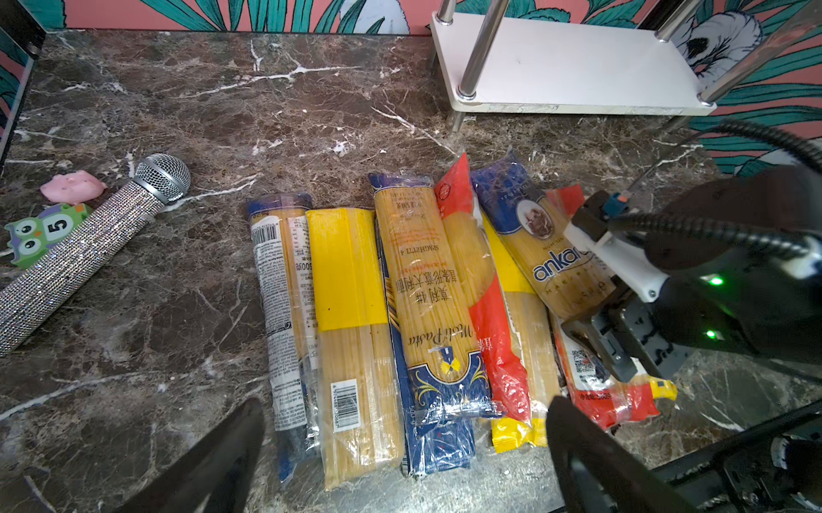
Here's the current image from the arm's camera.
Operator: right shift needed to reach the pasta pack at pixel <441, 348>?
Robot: Yes.
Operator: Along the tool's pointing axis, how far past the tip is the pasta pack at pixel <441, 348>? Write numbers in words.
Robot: Six inches.
